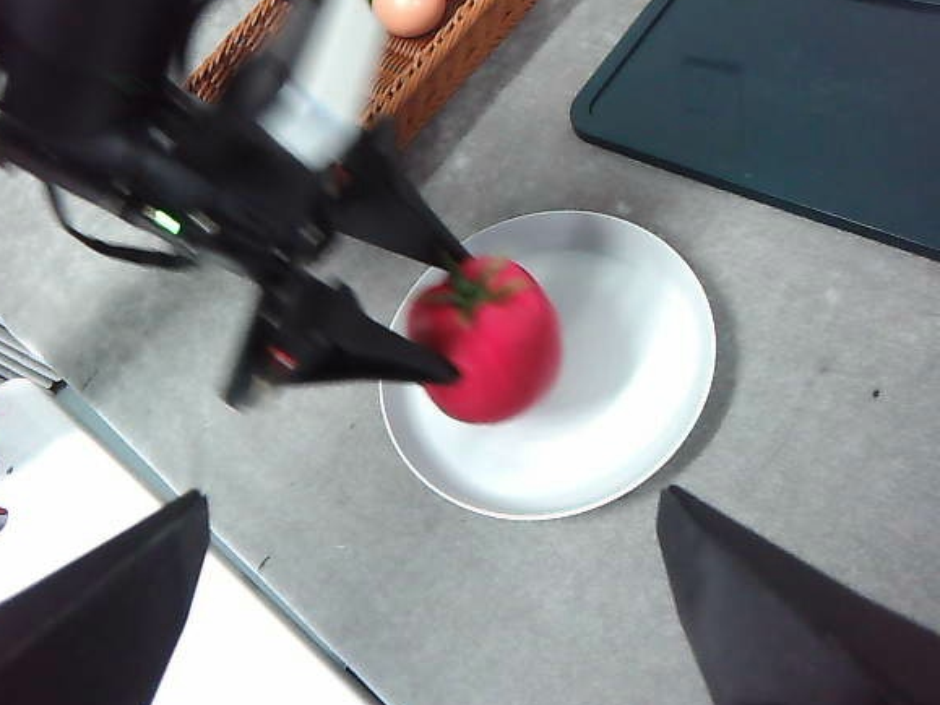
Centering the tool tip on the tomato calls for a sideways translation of 2.2cm to the right.
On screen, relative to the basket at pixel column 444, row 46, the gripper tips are lower.
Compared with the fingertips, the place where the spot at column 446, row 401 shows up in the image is higher.
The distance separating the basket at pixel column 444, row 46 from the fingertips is 41.7cm.
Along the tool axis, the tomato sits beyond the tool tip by 19.0cm.
